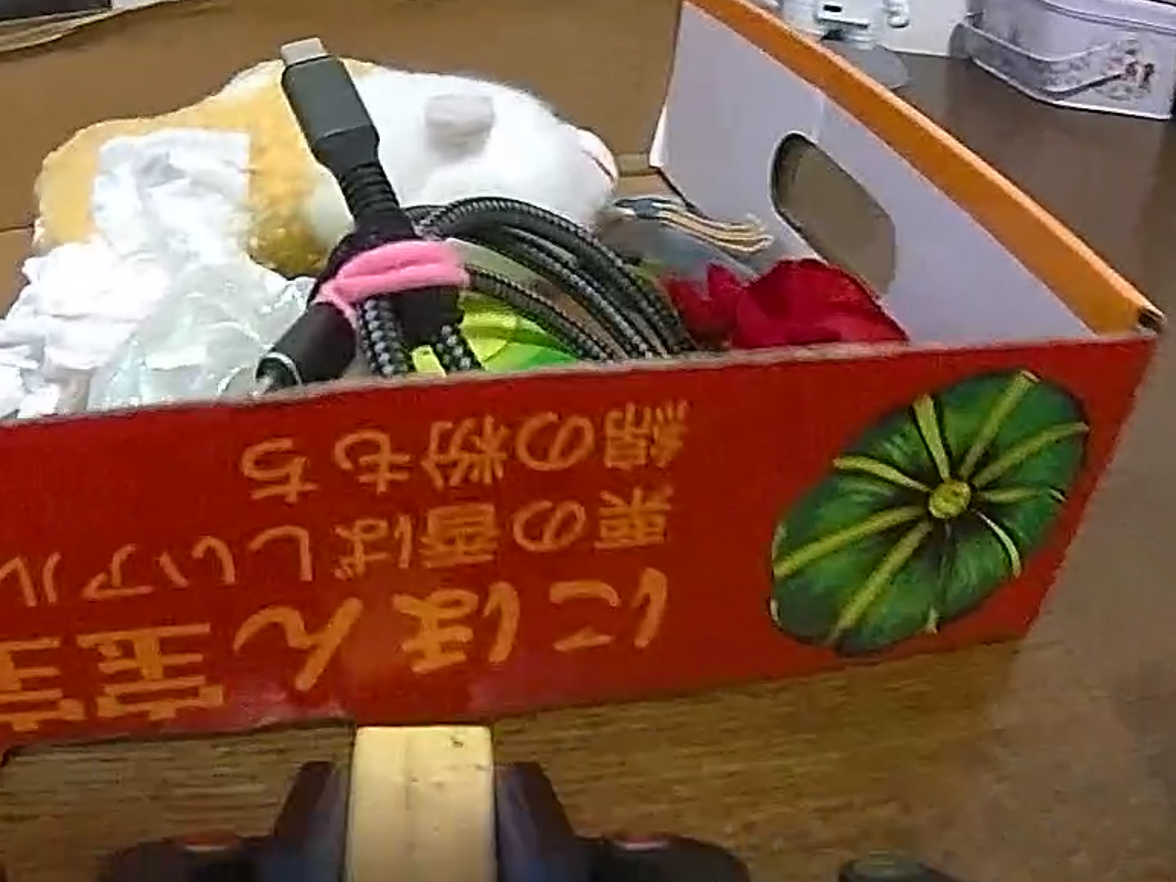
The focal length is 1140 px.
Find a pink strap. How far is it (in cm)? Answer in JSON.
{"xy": [400, 266], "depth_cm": 17.9}
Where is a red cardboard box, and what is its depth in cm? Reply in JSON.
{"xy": [562, 534], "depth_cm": 16.0}
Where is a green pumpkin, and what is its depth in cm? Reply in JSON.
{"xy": [943, 501], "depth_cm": 17.0}
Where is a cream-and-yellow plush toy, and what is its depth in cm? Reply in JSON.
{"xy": [450, 136], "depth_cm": 22.4}
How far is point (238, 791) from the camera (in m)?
0.177
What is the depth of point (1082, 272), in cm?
17.3
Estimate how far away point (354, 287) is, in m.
0.178
